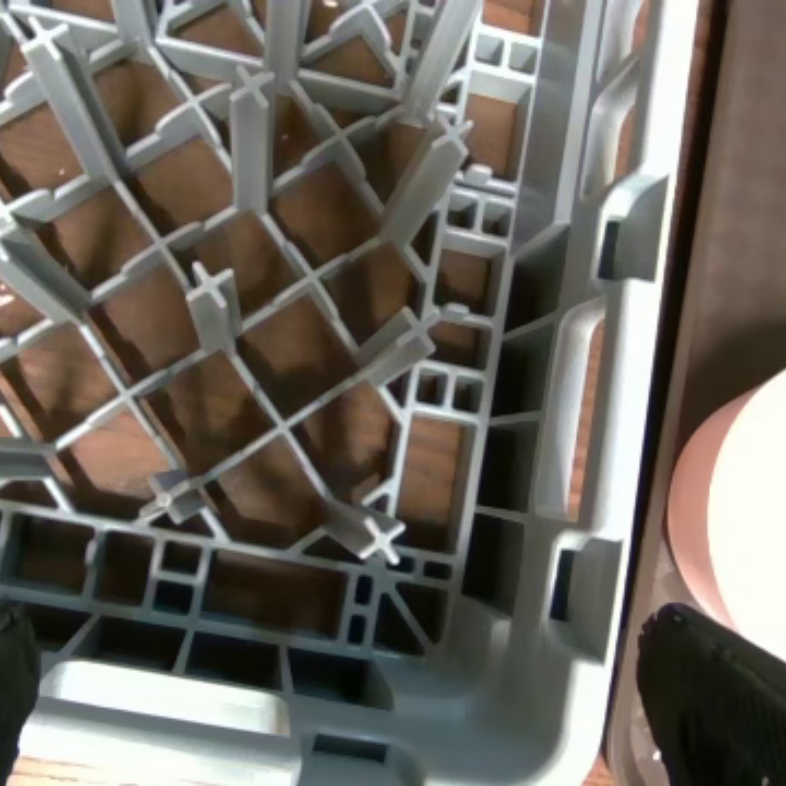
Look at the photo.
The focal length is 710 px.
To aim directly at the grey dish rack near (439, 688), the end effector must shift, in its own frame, down.
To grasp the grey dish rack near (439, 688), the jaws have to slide right.
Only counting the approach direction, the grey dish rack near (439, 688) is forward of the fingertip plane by 9 centimetres.
